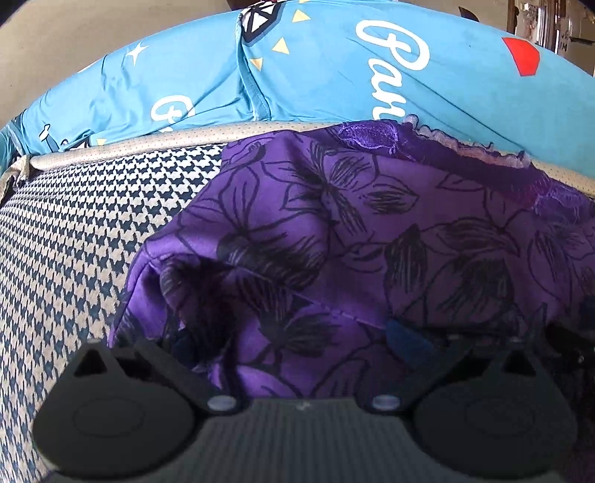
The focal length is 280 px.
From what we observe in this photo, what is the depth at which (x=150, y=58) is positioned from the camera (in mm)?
272

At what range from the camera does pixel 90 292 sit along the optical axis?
0.179m

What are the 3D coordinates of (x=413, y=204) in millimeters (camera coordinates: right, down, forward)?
(75, -36, 179)

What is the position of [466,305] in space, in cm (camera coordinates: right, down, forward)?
(8.7, 2.6, 12.8)

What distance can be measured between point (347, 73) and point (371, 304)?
0.252 m

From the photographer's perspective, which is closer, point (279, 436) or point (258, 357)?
point (279, 436)

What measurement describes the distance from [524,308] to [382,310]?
0.288ft

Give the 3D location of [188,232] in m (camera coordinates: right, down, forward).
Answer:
(-0.061, -0.013, 0.138)

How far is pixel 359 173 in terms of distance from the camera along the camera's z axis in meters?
0.191

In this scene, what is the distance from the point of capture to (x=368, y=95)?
0.859ft

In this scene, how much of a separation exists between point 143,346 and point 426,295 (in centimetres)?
13.4

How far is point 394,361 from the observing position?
12.3 centimetres

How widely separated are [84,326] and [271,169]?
186 millimetres

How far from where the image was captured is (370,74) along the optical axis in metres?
0.247

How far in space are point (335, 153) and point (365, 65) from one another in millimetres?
143

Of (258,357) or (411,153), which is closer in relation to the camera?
(258,357)

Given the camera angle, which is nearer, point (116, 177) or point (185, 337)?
point (185, 337)

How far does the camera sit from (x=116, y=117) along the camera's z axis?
1.064 feet

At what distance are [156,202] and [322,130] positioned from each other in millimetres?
173

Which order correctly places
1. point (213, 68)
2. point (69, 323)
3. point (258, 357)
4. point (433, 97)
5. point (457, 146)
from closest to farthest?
point (258, 357)
point (69, 323)
point (457, 146)
point (433, 97)
point (213, 68)

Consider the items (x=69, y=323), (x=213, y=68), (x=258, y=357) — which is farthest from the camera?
(x=213, y=68)

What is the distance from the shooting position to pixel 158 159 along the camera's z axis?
292mm

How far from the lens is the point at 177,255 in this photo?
133 mm
